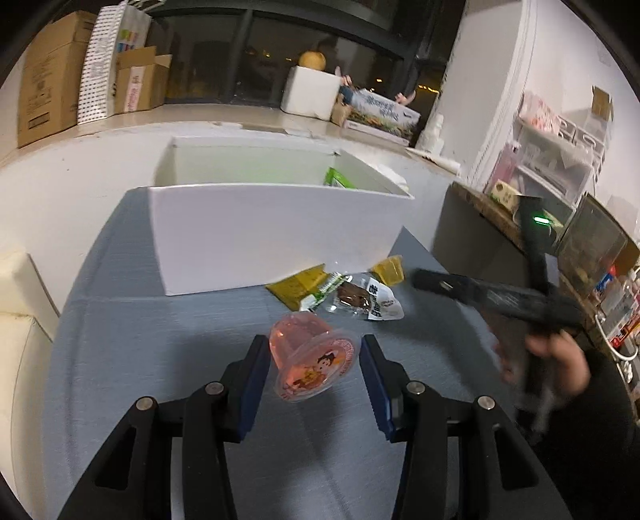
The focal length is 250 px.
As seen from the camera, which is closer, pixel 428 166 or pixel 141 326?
pixel 141 326

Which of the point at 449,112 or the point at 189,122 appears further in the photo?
the point at 449,112

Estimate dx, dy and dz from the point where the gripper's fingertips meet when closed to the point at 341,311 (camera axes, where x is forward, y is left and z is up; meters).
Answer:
(0.141, -0.029, -0.004)

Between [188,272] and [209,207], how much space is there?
0.073 m

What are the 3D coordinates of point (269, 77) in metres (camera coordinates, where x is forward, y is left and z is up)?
(0.711, 0.180, 0.777)

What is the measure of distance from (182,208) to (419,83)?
1.164 metres

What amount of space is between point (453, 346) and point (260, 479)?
0.266 meters

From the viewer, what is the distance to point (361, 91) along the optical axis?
62.9 centimetres

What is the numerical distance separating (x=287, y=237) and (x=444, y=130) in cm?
82.2

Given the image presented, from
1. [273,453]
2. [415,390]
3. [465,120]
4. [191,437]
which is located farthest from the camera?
[465,120]

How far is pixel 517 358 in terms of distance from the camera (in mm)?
160

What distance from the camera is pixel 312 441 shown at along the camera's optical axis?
0.159 m

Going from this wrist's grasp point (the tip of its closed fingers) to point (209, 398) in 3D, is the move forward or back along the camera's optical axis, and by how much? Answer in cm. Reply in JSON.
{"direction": "back", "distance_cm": 5.9}

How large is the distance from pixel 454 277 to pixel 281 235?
160mm

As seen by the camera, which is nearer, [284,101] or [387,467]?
[387,467]

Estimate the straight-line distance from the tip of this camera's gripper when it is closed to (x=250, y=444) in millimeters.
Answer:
101

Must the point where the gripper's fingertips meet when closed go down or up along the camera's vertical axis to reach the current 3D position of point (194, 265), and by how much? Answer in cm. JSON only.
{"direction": "up", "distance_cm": 4.6}

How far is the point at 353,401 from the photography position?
194 millimetres

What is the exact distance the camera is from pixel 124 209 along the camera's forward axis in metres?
0.309

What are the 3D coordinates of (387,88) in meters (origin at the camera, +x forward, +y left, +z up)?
(0.849, -0.327, 0.865)

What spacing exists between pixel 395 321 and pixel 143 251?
0.326 metres

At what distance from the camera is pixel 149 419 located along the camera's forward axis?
55 millimetres

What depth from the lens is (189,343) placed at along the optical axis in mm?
193

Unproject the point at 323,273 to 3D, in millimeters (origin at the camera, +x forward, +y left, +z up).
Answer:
(257, -8, 3)

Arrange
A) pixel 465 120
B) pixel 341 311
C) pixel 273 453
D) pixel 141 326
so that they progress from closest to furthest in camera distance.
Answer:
1. pixel 273 453
2. pixel 141 326
3. pixel 341 311
4. pixel 465 120

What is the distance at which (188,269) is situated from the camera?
21.2 cm

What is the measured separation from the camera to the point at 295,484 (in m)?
0.129
